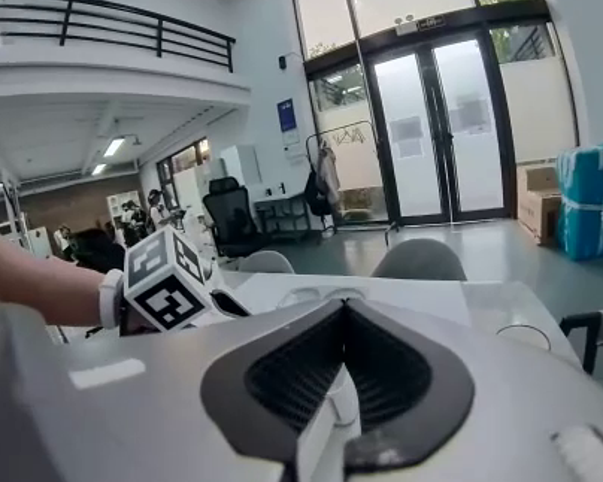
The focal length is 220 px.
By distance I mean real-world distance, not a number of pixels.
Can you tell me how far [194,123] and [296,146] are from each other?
2268 millimetres

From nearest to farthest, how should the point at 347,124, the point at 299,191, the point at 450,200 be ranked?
the point at 450,200, the point at 347,124, the point at 299,191

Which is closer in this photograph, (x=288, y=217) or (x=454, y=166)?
(x=454, y=166)

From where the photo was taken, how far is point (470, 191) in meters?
2.078

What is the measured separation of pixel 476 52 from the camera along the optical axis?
54.08 inches

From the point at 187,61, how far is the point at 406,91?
9.424 ft

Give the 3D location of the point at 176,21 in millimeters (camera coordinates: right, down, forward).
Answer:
(-1826, -2668, 1975)

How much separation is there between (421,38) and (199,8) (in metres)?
3.213

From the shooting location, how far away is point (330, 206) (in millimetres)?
2897

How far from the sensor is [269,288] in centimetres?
70.1

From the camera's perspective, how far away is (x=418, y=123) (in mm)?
2097

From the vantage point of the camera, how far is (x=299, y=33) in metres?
2.372

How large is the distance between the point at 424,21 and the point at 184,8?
3.252 meters

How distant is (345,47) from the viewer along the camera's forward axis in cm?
211.6

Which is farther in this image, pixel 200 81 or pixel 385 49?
pixel 200 81

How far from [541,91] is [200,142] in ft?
17.843

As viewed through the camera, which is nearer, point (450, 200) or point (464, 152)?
point (464, 152)

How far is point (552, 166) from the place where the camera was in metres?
1.212

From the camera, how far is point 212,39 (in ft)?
8.059

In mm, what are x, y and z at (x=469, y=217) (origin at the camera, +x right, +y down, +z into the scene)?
(1964, -203, 2199)

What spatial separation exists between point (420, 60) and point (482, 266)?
229.8 centimetres

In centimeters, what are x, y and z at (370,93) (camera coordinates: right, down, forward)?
(79.1, -176.4, 222.6)

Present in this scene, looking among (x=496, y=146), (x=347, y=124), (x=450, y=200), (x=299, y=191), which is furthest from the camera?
(x=299, y=191)
